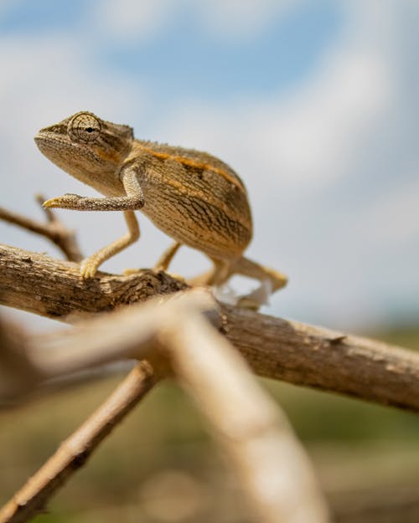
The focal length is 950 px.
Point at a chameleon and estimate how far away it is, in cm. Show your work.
Position in the image: (157, 194)
Opposite edges: (39, 131), (286, 277)
Span in the image = √((286 - 39)² + (277 - 131)²) = 287 px
Real span ≈ 7.0 cm
Depth = focal length × real span / span in the image = 950 × 7.0 / 287 = 23.2 cm
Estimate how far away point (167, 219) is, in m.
0.231
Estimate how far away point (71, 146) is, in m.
0.221
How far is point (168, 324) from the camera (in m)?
0.132
